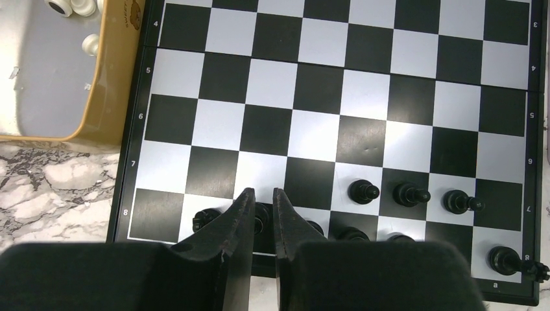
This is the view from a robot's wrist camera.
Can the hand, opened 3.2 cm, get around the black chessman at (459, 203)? yes
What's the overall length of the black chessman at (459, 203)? 2.3 cm
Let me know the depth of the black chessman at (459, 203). 17.5 cm
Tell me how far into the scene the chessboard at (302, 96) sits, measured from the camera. 18.7 cm
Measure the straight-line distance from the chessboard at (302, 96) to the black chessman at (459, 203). 12.0 cm
